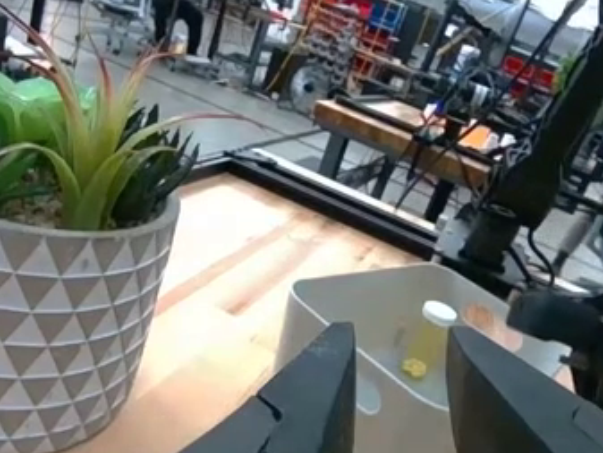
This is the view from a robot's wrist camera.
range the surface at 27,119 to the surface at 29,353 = 0.101 m
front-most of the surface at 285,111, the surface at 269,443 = the surface at 269,443
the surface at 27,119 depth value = 0.265 m
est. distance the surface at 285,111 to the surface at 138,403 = 4.001 m
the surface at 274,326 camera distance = 0.472 m
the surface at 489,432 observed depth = 0.078 m
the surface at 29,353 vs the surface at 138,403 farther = the surface at 138,403
